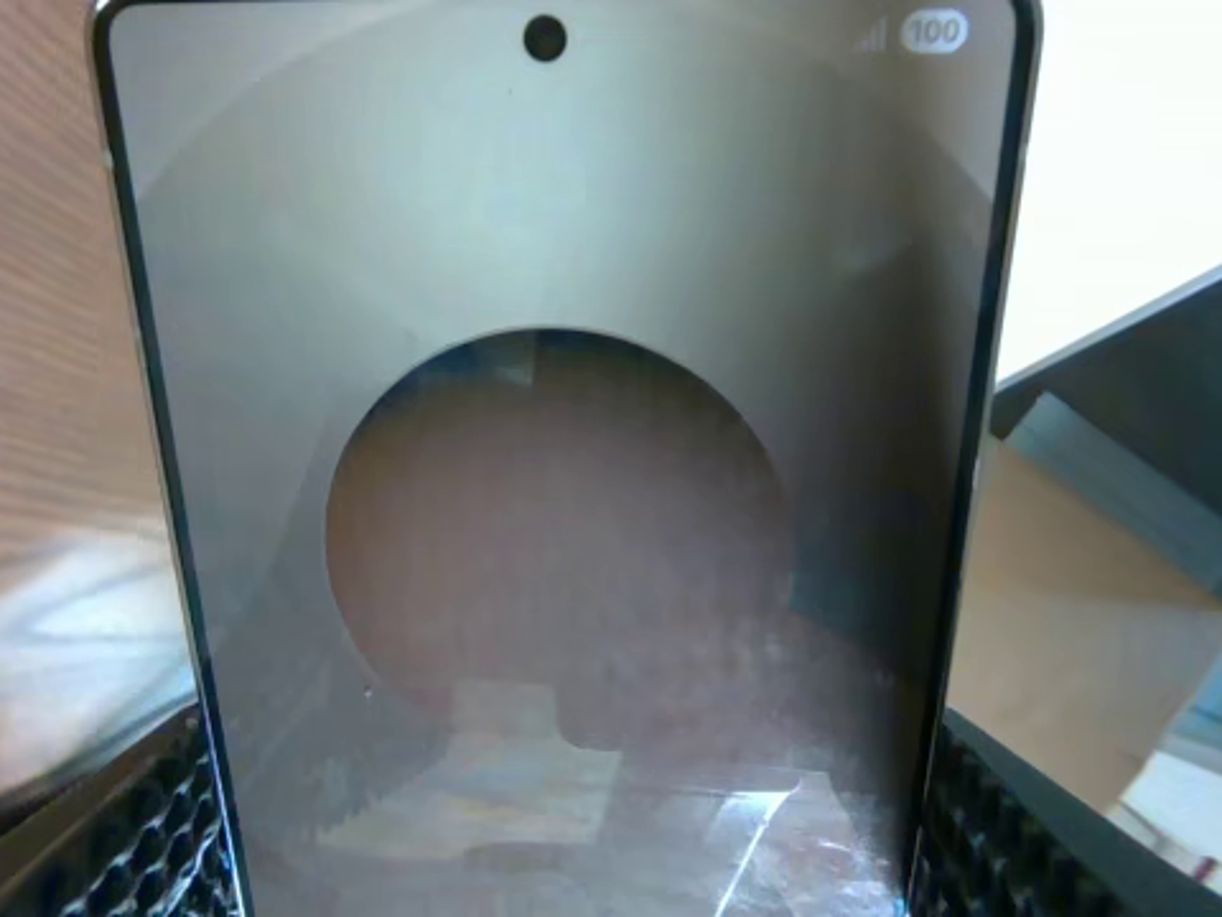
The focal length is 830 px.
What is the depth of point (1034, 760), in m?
0.969
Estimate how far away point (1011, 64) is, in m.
0.070
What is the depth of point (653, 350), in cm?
7.9
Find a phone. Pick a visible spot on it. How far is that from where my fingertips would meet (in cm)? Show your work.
Where the fingertips would meet: pixel (583, 752), depth ≈ 9.5 cm
Phone: pixel (571, 245), depth ≈ 7.6 cm
Ahead = object depth - fingertip depth = 7.6 - 9.5 = -1.9 cm
Right of the fingertips ≈ -0.1 cm
Down from the fingertips ≈ -5.3 cm
Total distance = √(ahead² + right² + down²) = √((-1.9)² + (-0.1)² + (-5.3)²) = 5.6 cm
